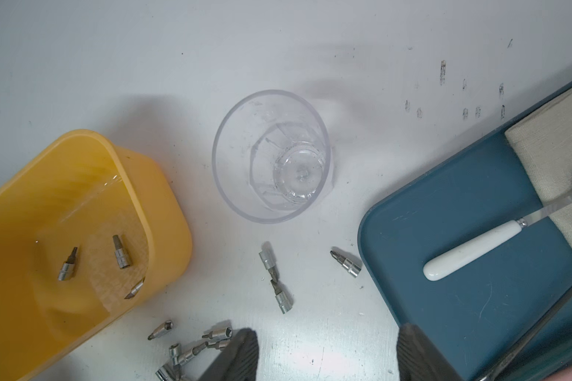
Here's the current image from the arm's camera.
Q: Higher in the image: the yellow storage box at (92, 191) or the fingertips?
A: the yellow storage box at (92, 191)
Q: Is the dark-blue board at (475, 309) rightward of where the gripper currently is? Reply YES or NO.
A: YES
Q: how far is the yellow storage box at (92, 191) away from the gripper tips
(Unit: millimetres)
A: about 327 millimetres
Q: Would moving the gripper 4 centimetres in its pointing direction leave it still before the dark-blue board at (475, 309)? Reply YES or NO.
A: YES
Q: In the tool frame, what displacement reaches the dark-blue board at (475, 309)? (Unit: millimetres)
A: right 145 millimetres, down 96 millimetres and forward 91 millimetres
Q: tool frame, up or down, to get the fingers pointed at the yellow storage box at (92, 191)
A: down
